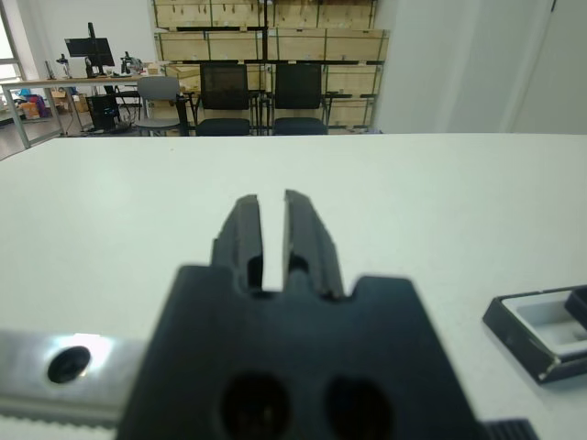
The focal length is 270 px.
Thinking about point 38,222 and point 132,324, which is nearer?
point 132,324

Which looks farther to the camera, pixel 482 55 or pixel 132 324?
pixel 482 55

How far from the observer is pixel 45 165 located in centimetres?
45.8

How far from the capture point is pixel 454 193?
1.209ft

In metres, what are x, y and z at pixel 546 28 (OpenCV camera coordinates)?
(2.239, -1.626, 2.129)

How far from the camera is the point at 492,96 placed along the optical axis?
2.441 meters

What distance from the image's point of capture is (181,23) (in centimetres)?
226.9

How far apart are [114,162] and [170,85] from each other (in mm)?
1835

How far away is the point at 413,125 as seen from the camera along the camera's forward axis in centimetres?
265.6

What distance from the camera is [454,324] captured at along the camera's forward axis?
0.635ft

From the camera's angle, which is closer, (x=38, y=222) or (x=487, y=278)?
(x=487, y=278)

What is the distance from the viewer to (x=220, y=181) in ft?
1.312

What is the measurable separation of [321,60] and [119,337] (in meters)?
2.718

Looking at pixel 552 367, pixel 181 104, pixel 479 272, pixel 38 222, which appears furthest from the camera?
pixel 181 104

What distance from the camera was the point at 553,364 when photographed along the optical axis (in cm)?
14.3

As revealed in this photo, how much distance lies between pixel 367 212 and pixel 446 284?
0.125 metres

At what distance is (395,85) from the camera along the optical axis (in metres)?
2.504

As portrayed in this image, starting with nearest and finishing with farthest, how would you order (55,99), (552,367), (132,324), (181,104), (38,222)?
1. (552,367)
2. (132,324)
3. (38,222)
4. (181,104)
5. (55,99)

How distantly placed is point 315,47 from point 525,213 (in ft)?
8.254

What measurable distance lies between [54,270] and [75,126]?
3.727 metres

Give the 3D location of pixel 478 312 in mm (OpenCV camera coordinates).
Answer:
(149, 68, 202)

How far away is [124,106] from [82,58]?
1.874 ft

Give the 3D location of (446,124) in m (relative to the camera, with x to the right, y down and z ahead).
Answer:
(1.614, -0.949, 2.618)
